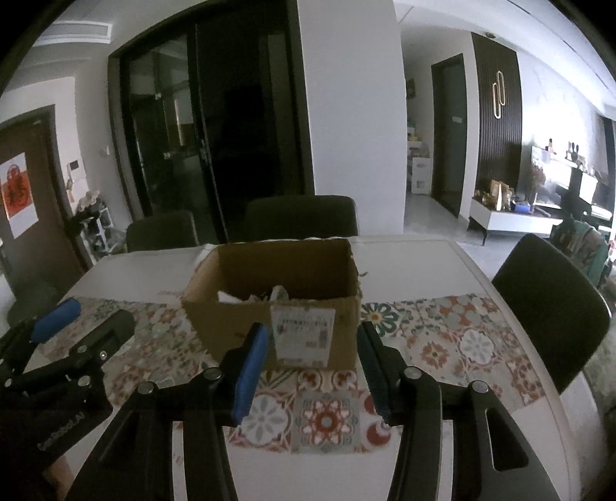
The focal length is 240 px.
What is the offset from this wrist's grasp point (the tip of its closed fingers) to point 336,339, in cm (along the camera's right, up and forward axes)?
(3.1, -5.9, 16.7)

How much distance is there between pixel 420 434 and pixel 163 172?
2062 mm

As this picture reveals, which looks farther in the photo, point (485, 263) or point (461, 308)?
point (485, 263)

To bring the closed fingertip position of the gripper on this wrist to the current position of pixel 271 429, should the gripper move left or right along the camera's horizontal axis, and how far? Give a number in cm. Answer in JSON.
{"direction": "left", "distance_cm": 5.6}

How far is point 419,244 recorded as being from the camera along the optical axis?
0.639 meters

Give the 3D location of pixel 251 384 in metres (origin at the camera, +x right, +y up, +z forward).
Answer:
(-0.024, -0.048, 0.085)

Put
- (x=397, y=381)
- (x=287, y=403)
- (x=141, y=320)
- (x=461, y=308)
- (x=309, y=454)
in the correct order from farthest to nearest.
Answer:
(x=141, y=320), (x=461, y=308), (x=287, y=403), (x=309, y=454), (x=397, y=381)

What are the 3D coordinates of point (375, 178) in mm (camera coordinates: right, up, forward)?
(403, 546, 1391)

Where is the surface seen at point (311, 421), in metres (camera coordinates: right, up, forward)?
(0.000, -0.213, 0.276)

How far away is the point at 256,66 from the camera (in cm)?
115.3

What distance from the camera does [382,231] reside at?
159.3 cm

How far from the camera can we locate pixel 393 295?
480mm

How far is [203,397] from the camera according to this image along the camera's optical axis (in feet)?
0.214

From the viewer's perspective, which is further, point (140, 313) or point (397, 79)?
point (397, 79)

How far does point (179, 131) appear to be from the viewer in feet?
4.410

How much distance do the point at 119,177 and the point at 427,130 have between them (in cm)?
387.5

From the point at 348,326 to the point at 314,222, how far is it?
49.8 cm

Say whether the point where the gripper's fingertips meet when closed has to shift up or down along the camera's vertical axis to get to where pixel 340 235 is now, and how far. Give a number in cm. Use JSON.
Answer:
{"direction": "up", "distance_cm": 12.9}

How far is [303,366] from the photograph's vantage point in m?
0.338

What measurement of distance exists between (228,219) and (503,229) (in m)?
2.609

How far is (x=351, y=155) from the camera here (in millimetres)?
1320

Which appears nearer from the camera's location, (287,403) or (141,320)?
(287,403)

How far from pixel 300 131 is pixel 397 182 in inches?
27.06

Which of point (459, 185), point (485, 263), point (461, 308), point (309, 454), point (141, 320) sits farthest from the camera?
point (459, 185)

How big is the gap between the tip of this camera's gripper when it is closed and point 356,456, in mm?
233

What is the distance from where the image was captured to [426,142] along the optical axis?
297.9 centimetres

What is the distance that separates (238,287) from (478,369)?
0.462 metres
